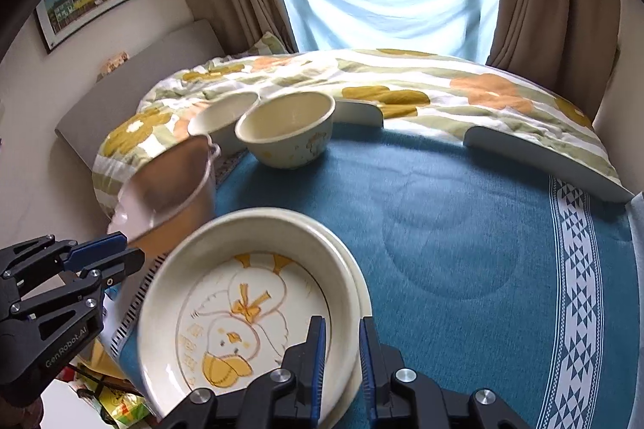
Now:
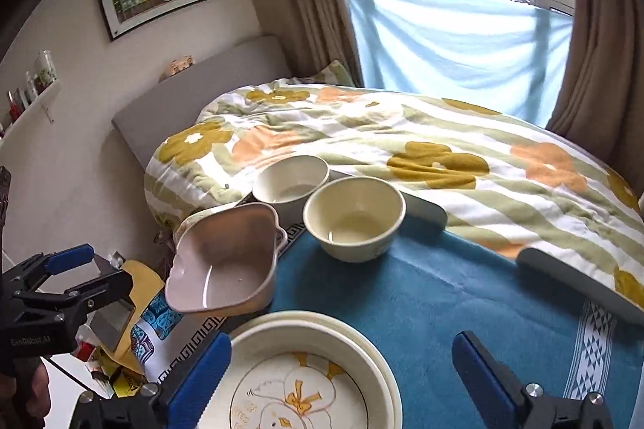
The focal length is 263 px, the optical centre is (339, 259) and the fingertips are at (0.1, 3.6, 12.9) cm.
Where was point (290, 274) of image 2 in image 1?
[230, 196]
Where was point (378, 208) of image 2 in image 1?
[311, 116]
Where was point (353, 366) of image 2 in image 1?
[300, 250]
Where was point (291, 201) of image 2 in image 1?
[225, 127]
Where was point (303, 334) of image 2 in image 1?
[240, 228]
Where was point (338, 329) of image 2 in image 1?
[278, 213]
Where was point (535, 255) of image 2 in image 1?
[482, 133]
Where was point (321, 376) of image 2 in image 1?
[267, 273]
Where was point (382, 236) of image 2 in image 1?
[314, 124]
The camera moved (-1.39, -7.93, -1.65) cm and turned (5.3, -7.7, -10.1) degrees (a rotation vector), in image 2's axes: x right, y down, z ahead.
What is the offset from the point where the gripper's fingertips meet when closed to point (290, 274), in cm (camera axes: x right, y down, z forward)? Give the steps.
Match in image 1: (230, 196)
Lens distortion: too large to triangulate
Depth by eye ≈ 30.7 cm
Right of the camera = (x − centre x) × depth / focal length = (290 − 339) × 30.7 / 263 = -5.7 cm
Down from the camera = (y − centre y) × depth / focal length = (274 − 259) × 30.7 / 263 = 1.8 cm
Offset = (right, down, depth) − fingertips = (-5.7, 1.8, 30.7) − (0.1, 3.6, 12.9) = (-5.8, -1.8, 17.8) cm
Would the fingertips close on that exact spot? no
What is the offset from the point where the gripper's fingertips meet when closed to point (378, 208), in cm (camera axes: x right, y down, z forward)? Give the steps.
Match in image 1: (311, 116)
Lens distortion: too large to triangulate
Depth by eye ≈ 30.3 cm
Right of the camera ≈ 4.6 cm
Down from the camera ≈ -6.0 cm
Offset = (right, down, depth) − fingertips = (4.6, -6.0, 30.3) − (0.1, 3.6, 12.9) = (4.5, -9.6, 17.4) cm
Would the fingertips close on that exact spot? no
